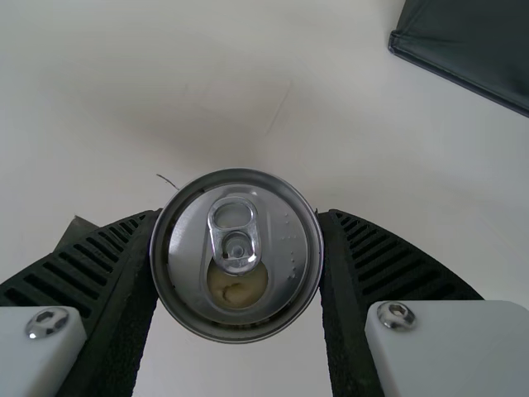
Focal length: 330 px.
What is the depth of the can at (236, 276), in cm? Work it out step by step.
Actual span: about 5.2 cm
Endpoints: (236, 169), (236, 342)
Span in pixels = 342 - 169 = 173 px
Distance = focal length * actual span / span in pixels = 330 * 5.2 / 173 = 9.9 cm
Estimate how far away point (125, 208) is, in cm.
25.1
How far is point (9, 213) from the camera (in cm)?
24.6
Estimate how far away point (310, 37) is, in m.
0.283
